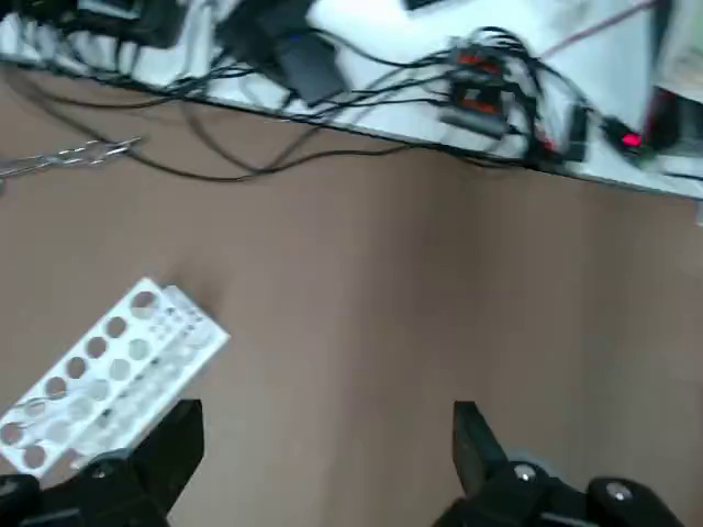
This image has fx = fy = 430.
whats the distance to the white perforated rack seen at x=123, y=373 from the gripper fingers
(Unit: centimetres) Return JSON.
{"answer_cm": 36.9}
